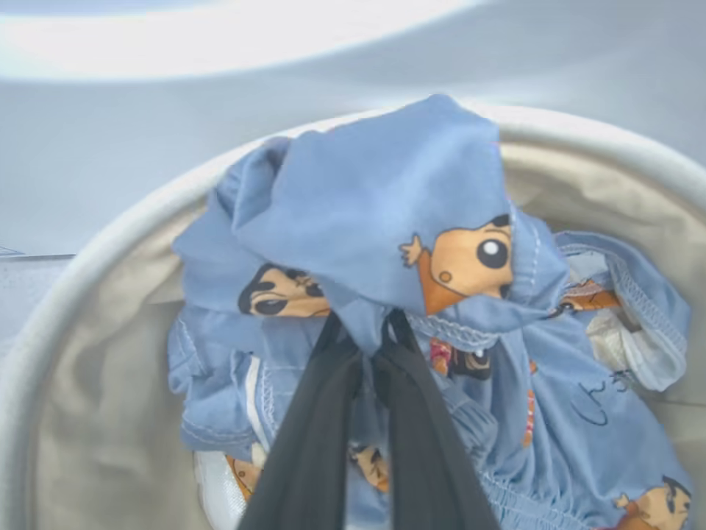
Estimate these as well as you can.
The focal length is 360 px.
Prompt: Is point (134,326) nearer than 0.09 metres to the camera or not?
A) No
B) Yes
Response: A) No

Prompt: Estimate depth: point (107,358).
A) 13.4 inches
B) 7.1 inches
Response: B) 7.1 inches

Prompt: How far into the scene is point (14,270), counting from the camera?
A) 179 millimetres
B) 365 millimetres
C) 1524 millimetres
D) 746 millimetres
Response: B) 365 millimetres

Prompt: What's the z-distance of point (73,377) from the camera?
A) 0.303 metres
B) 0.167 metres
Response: B) 0.167 metres

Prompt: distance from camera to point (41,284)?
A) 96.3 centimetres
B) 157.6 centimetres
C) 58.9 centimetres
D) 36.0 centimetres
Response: D) 36.0 centimetres

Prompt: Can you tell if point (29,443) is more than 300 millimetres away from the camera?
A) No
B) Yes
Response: A) No

